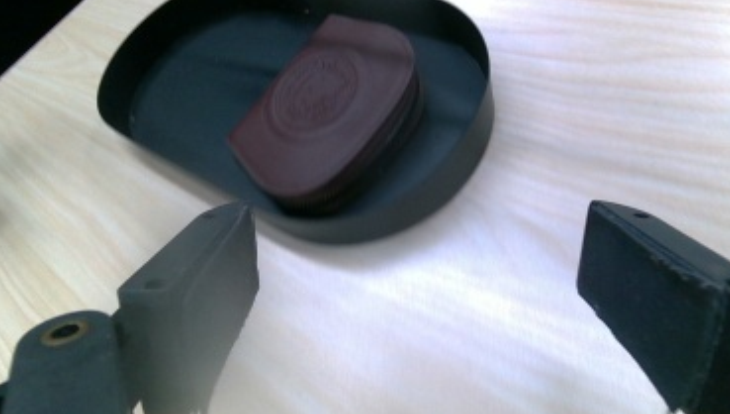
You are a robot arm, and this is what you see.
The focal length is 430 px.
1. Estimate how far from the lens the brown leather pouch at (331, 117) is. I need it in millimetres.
Roughly 215 mm from the viewpoint.
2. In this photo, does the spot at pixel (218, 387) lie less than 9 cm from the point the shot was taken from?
No.
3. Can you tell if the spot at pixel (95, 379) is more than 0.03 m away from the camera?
Yes.
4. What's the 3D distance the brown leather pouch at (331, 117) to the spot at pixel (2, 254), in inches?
10.4 in
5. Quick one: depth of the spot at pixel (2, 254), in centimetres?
Depth: 30.8 cm.
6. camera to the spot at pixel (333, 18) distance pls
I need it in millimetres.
Somewhere near 243 mm.
